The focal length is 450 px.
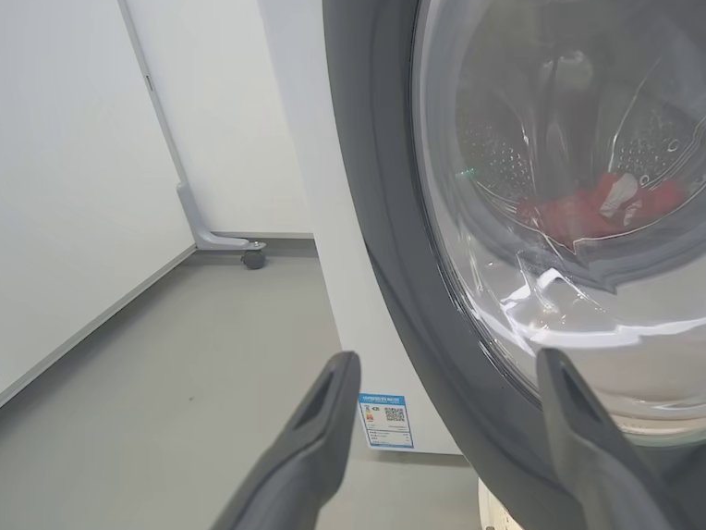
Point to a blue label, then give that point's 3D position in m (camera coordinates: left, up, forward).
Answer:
[384,421], at (-0.040, -0.198, 0.571)

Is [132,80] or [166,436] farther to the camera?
[132,80]

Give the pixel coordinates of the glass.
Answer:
(596, 213)

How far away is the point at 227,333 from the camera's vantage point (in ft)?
3.042

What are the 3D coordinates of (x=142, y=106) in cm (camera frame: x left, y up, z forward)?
(42.4, 32.3, 102.9)

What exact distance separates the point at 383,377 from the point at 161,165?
791 millimetres

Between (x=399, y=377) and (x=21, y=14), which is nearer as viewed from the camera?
(x=399, y=377)

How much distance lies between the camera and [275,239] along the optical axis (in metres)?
1.168

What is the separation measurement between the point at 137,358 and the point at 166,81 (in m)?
0.559

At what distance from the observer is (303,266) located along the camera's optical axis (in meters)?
1.124

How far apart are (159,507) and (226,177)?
0.706m

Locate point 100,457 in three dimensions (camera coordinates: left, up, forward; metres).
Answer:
(0.358, -0.277, 0.708)

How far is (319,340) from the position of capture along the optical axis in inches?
33.74

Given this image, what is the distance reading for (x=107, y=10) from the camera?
3.066ft

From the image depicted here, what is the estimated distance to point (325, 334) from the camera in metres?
0.874

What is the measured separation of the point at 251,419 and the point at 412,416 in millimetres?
280

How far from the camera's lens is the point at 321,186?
0.433m

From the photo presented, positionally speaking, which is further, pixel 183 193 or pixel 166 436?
pixel 183 193

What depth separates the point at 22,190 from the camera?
86.1 cm
